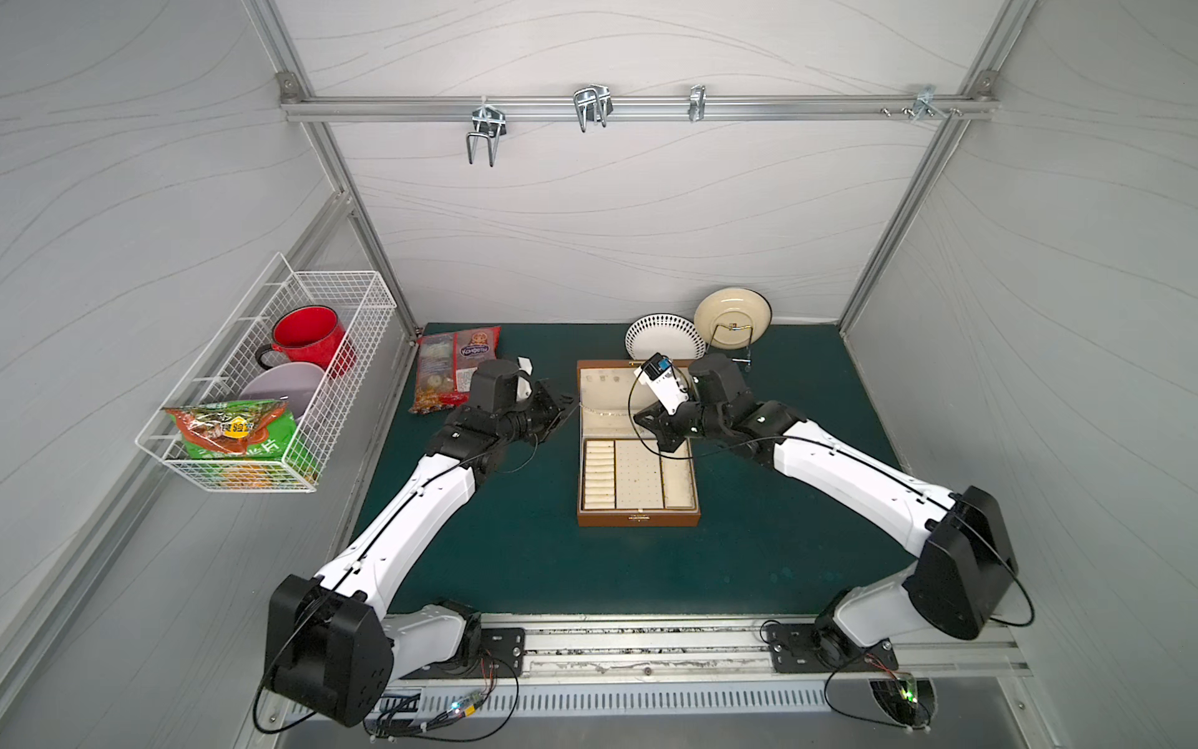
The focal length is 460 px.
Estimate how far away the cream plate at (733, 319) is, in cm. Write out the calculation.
Physical span: about 18.1 cm
Opposite edges: (694, 319), (772, 319)
Span in pixels = 772 - 694 = 78 px
Depth = focal length * physical span / span in pixels = 460 * 18.1 / 78 = 106.7 cm
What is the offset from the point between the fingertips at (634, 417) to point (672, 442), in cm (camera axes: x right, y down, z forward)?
5.5, 2.8, -8.8
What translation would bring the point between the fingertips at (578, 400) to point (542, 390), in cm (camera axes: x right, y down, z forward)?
-4.8, -2.2, -9.4
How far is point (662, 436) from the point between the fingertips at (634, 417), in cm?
10.9
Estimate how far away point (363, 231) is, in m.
1.00
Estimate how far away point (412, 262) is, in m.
1.10
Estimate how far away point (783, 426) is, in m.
0.58
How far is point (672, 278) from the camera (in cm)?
118.0
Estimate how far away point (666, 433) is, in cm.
70.3
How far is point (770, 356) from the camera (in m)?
1.13
